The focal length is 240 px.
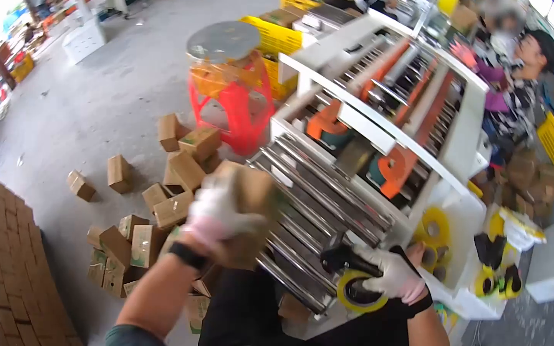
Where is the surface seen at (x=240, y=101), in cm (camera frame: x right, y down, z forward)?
(-16.8, -32.6, 102.4)

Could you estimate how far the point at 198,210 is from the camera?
0.375 metres

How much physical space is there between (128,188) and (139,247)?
1.646ft

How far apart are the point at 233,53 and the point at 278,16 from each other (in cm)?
131.0

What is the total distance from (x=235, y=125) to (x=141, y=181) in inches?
25.64

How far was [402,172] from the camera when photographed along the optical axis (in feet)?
1.774

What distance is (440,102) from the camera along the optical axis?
67.9 cm

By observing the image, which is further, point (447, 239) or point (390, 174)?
point (447, 239)

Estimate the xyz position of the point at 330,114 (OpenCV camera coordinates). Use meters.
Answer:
(0.148, -0.162, 0.627)

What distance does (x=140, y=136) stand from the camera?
4.404 ft

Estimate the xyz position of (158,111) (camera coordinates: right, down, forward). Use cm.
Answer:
(-82.4, -42.0, 145.4)

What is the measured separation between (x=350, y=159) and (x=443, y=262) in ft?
2.712

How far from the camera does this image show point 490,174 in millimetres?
1287

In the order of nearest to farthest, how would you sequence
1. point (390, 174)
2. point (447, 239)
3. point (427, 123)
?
point (390, 174)
point (427, 123)
point (447, 239)

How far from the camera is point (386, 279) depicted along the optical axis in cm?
34.0

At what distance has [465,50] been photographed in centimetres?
76.6

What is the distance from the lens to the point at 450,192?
0.480m

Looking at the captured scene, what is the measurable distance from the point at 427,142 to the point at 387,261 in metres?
0.502

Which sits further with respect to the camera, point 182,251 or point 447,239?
point 447,239

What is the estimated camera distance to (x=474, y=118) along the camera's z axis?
0.476 metres

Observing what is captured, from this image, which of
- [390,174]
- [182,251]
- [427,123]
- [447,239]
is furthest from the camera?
[447,239]

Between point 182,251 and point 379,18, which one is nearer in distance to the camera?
point 182,251

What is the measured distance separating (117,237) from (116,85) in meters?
1.517
